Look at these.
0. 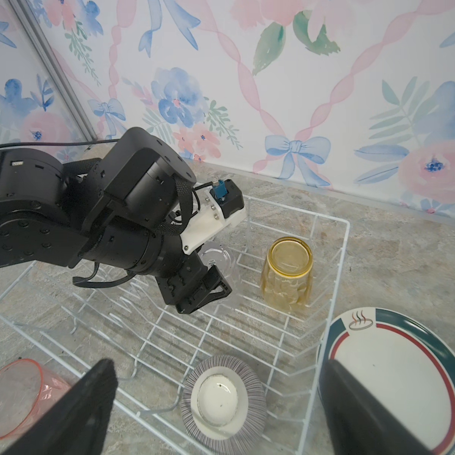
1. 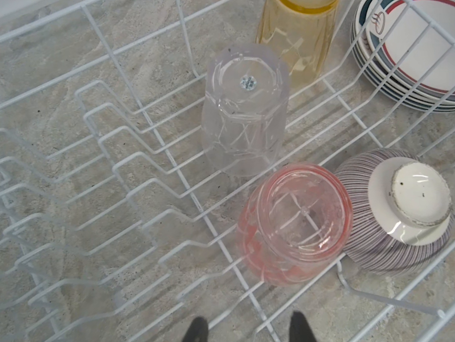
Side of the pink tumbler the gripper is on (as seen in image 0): right
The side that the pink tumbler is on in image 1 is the right.
